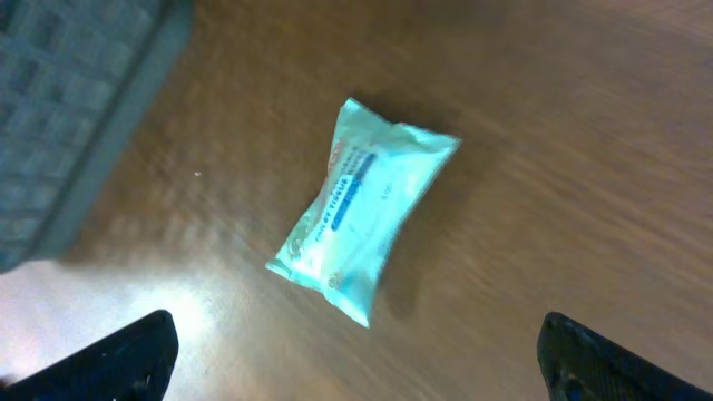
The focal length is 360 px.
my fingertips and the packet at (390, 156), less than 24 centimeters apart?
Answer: yep
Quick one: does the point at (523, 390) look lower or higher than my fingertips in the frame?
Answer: lower
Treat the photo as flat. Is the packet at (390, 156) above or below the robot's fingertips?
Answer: above
